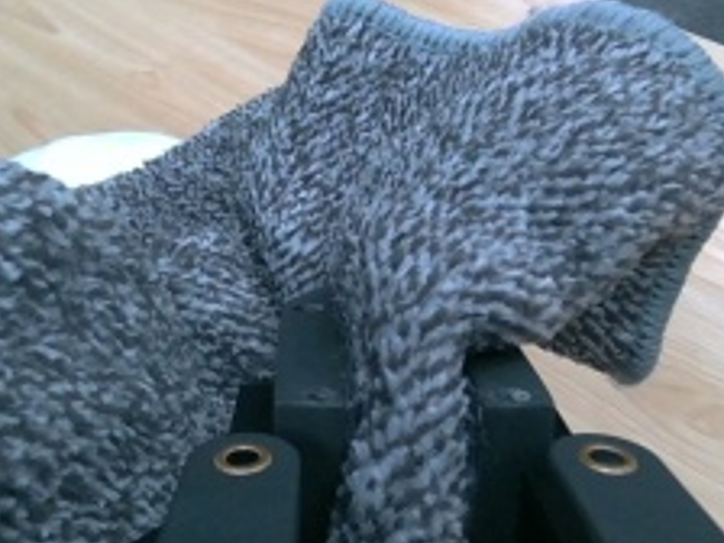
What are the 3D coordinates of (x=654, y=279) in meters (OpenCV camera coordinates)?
(0.045, 0.001, 0.112)

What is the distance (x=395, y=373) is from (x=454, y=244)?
0.018 metres

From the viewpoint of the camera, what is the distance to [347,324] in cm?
8.9

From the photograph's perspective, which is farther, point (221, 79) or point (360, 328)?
point (221, 79)

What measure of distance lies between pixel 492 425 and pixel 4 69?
0.387 metres

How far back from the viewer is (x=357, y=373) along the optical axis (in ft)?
0.272

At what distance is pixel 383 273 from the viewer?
8.7 centimetres

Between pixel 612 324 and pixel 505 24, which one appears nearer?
pixel 612 324

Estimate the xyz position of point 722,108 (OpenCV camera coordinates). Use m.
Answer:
(0.046, -0.021, 0.094)

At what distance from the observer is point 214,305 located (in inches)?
4.40

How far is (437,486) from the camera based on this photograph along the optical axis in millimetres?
75

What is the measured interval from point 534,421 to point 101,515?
0.173 feet

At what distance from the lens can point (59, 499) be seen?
0.080 m

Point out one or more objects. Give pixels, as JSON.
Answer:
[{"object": "cloth", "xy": [127, 244]}]

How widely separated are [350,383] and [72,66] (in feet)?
1.164

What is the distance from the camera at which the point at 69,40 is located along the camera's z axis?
389 millimetres

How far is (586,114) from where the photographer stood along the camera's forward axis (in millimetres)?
92

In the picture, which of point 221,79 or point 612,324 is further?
point 221,79
